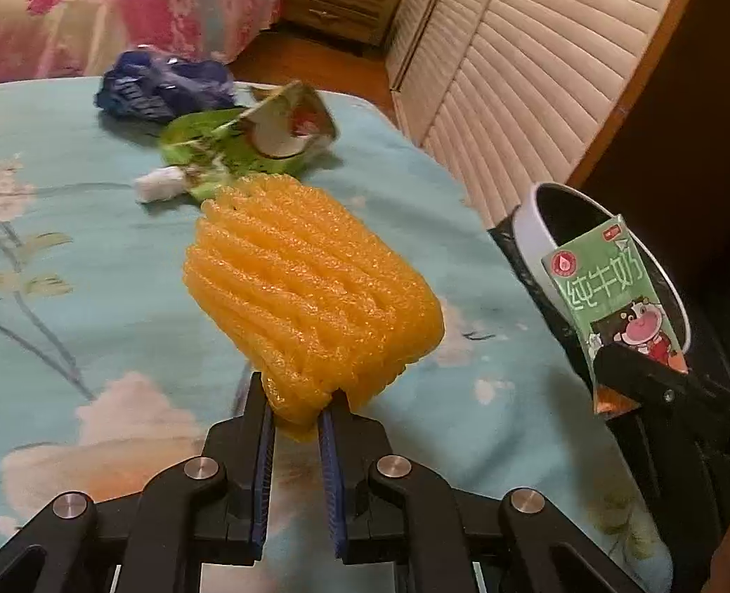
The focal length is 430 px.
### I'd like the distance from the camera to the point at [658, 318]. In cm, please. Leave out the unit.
17.3

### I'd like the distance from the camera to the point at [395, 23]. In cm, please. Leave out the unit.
202.9

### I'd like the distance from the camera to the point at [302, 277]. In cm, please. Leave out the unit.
11.6

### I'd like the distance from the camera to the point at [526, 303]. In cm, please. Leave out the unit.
30.1

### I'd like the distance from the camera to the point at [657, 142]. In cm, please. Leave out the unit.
44.9

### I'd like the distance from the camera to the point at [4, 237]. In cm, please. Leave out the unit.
17.2

